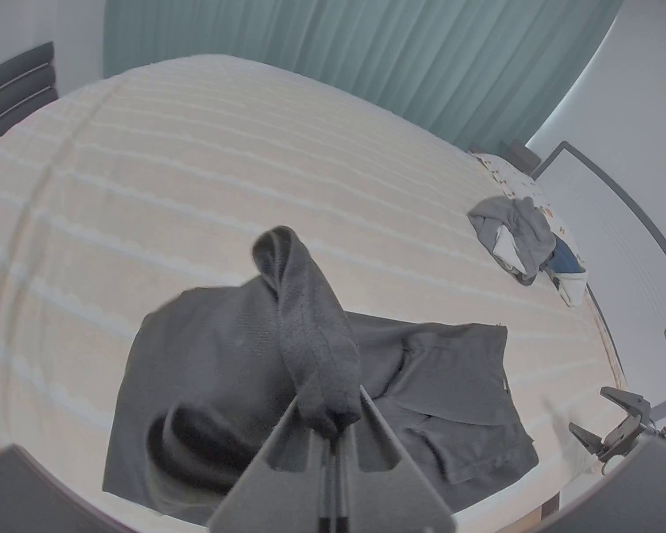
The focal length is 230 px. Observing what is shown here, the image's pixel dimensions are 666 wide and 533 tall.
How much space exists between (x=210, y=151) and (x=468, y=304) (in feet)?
1.580

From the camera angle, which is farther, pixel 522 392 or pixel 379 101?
pixel 379 101

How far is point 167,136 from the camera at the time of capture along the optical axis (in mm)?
307

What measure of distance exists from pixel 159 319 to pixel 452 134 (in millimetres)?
1817

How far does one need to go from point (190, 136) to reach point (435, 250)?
0.472 m

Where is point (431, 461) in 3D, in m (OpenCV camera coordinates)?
(0.087, 0.172, 0.156)

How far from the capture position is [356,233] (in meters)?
0.326

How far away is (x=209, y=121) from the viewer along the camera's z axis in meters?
0.374

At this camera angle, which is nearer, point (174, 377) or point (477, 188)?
point (174, 377)

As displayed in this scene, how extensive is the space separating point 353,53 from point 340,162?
1.208 metres

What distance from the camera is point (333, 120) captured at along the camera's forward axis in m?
0.602

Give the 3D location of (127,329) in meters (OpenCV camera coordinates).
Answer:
(-0.175, 0.054, 0.151)

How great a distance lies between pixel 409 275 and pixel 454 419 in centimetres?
19.0

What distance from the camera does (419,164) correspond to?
63.5 centimetres

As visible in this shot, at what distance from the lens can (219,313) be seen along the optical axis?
0.177m

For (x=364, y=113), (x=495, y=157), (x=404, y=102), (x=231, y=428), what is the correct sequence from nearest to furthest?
(x=231, y=428)
(x=364, y=113)
(x=495, y=157)
(x=404, y=102)

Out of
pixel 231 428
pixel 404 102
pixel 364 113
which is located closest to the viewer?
pixel 231 428

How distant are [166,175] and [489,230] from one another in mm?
635

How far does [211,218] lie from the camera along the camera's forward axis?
0.250 metres

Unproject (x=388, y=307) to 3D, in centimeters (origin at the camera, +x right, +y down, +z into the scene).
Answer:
(6.6, 5.0, 26.9)

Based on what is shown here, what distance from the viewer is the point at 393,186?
46.4 centimetres

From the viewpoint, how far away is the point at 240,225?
26.0 cm

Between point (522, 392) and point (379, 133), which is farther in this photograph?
point (379, 133)
